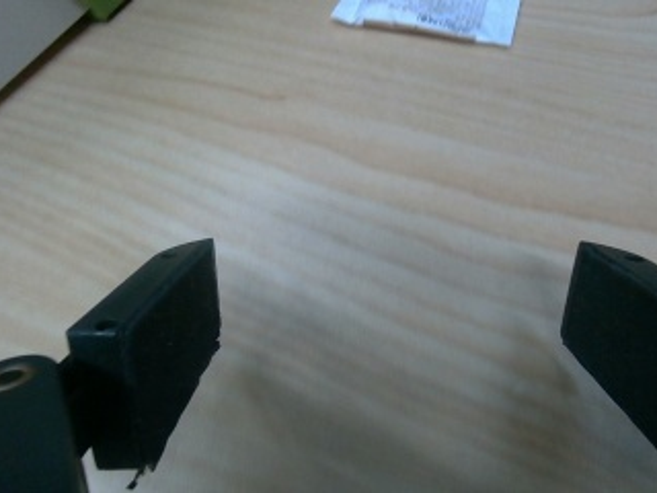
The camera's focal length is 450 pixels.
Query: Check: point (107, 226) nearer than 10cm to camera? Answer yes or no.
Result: no
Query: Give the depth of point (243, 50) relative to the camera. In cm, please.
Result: around 17.4cm
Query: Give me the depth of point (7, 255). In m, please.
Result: around 0.137m
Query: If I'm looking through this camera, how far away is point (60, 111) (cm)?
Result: around 16.6cm
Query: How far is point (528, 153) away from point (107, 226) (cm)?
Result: around 13.1cm
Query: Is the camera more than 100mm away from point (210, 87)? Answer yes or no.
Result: yes
